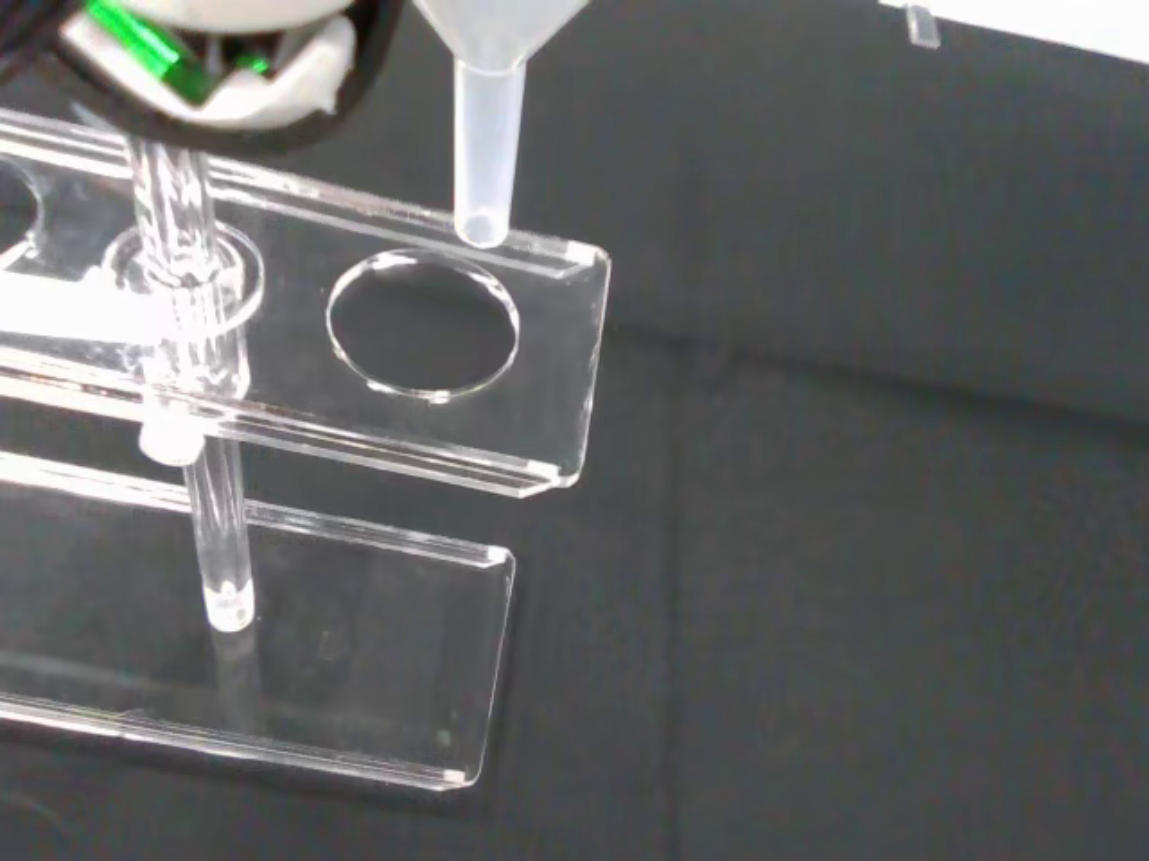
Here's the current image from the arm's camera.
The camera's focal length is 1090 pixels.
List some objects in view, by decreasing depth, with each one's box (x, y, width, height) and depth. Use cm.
- clear acrylic rack: [0, 111, 610, 680], 25.3 cm
- clear glass tube: [127, 138, 126, 493], 25.0 cm

